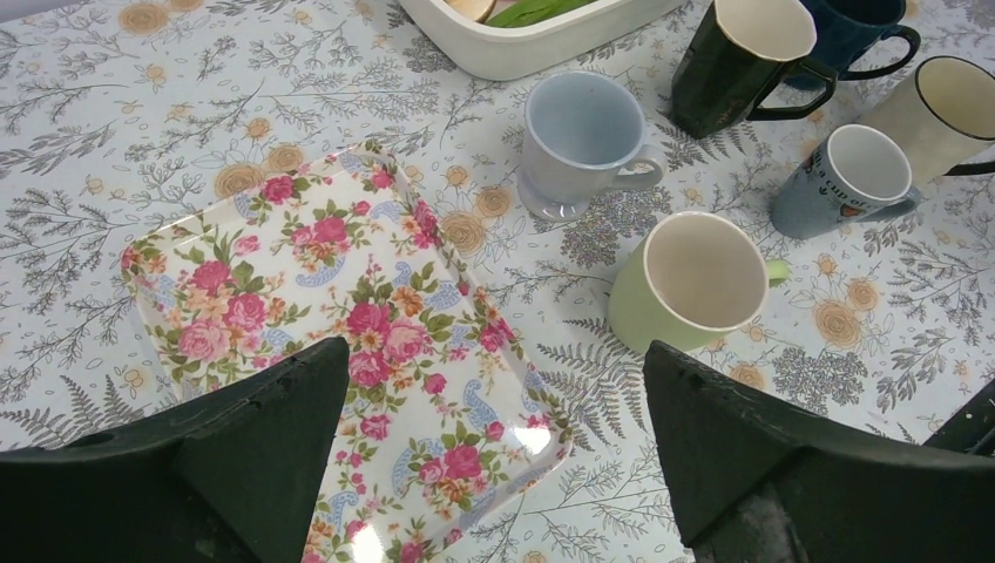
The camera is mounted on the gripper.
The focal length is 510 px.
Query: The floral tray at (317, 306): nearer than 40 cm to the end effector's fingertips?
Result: yes
